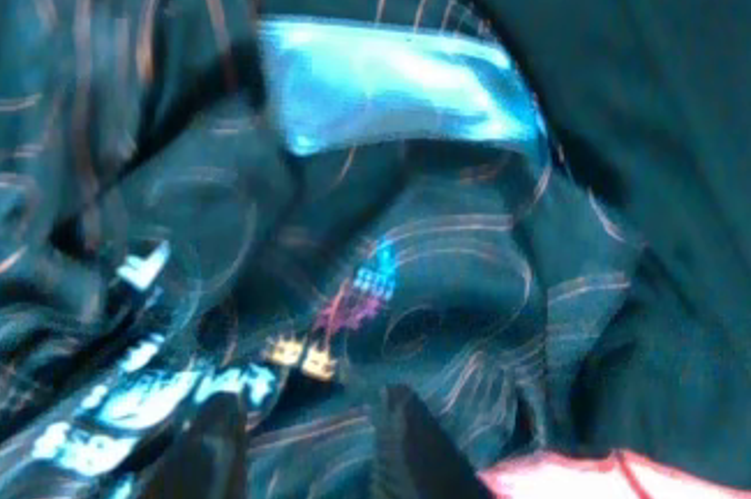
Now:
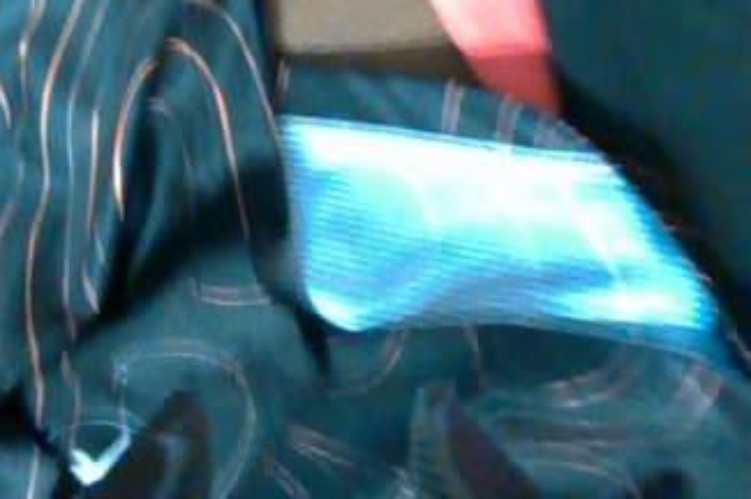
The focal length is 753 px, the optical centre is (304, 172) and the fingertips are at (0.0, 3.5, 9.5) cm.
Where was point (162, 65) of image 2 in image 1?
out of view
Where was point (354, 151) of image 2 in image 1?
[312, 37]
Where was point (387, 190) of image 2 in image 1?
[334, 64]
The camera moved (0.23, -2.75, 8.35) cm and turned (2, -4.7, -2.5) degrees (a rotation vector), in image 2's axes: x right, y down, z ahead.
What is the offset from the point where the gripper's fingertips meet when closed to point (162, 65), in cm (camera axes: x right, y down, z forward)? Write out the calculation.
Match in image 1: out of view, so can't triangulate
Depth ≈ 20.8 cm
Right of the camera = (x − centre x) × depth / focal length = (162 − 304) × 20.8 / 753 = -3.9 cm
Down from the camera = (y − centre y) × depth / focal length = (65 − 172) × 20.8 / 753 = -3.0 cm
Offset = (right, down, depth) − fingertips = (-3.9, -3.0, 20.8) − (0.0, 3.5, 9.5) = (-3.9, -6.5, 11.3) cm
Is that point where the fingertips would close? no
